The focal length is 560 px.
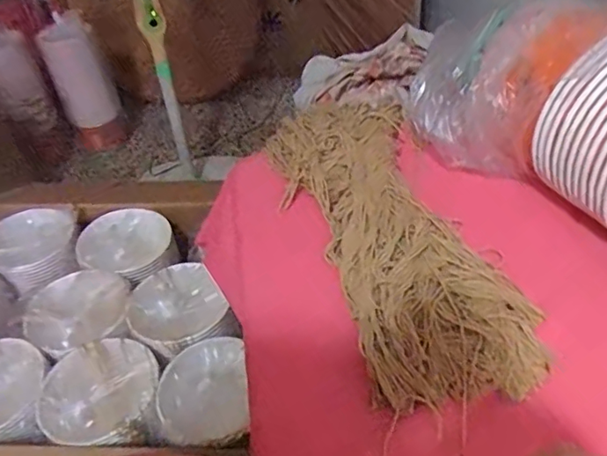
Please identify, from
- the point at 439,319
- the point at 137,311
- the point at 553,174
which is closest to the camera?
the point at 439,319

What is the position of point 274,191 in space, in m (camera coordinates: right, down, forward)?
(-0.031, -0.039, 0.598)

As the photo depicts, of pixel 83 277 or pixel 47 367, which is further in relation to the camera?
pixel 83 277

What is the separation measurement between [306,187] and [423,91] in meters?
0.156

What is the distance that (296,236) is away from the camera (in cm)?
61.4

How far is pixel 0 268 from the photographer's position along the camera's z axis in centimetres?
102.2

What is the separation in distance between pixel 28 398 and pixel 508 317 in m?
0.681

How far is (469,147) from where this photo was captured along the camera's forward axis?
54.7 centimetres

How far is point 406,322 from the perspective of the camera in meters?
0.407

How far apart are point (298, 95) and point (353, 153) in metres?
0.767

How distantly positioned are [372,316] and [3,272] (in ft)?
2.789

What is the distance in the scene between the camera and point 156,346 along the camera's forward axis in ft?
2.742

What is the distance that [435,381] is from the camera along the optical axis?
15.49 inches

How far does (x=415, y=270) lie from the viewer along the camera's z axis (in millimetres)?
435

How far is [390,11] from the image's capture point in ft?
4.254

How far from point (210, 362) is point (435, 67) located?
1.671 feet

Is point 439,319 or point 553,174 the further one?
point 553,174

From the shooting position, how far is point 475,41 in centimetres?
55.4

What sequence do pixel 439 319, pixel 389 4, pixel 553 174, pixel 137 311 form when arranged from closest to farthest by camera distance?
pixel 439 319 < pixel 553 174 < pixel 137 311 < pixel 389 4

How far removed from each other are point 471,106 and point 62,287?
2.525 feet

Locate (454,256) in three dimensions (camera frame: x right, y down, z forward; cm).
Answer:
(12.2, 2.3, 45.3)

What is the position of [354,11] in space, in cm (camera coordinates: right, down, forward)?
(11.6, -48.8, 125.8)

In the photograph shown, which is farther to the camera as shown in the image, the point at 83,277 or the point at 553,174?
the point at 83,277
